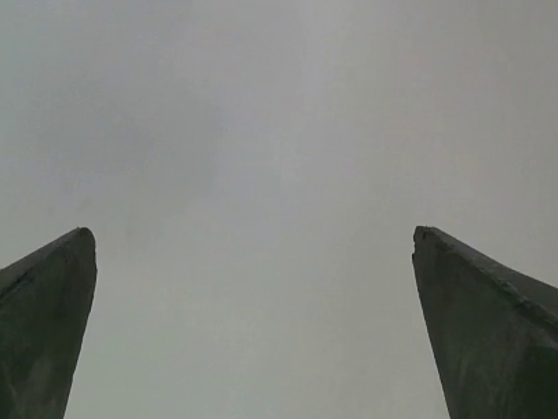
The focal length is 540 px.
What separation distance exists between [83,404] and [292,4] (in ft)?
1.12

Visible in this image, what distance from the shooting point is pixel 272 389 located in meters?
0.34

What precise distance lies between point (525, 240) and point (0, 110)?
40.9 centimetres

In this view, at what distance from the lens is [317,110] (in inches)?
16.50

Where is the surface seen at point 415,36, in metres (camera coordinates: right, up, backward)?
(0.125, 0.159, -0.486)

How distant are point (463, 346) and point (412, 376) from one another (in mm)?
274

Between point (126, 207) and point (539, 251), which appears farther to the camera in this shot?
point (539, 251)

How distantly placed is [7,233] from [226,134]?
15.8 cm

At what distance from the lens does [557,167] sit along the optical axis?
1.620 ft

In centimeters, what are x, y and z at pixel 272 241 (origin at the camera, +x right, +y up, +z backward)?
(-0.5, -2.2, -36.8)

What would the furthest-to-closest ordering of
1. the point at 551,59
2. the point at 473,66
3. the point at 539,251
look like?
the point at 551,59 > the point at 473,66 > the point at 539,251

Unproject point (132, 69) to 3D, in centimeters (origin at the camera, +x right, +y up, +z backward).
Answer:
(-10.4, 10.0, -37.4)

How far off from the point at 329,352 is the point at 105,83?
0.776 ft

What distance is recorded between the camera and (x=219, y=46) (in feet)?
1.33

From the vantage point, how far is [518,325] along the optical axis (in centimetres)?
9.3

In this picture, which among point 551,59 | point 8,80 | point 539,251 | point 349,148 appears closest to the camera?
point 8,80

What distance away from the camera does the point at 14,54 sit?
1.137ft

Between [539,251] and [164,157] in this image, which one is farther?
[539,251]

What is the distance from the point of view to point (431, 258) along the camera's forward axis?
0.14m

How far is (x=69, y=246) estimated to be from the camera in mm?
131

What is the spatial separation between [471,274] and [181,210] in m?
0.26

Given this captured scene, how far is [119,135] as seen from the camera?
0.35 m
